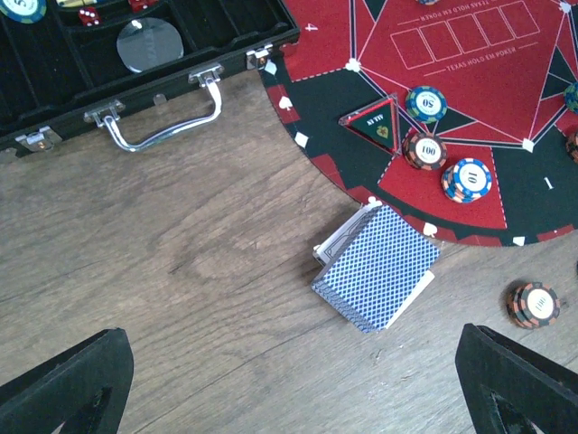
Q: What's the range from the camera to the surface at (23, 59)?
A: 315 mm or so.
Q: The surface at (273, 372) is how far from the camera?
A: 296 mm from the camera.
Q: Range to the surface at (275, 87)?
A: Somewhere near 356 mm.
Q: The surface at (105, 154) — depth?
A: 321 mm or so.
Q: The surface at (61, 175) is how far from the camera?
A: Approximately 312 mm.
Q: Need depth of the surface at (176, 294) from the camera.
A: Roughly 301 mm from the viewpoint.
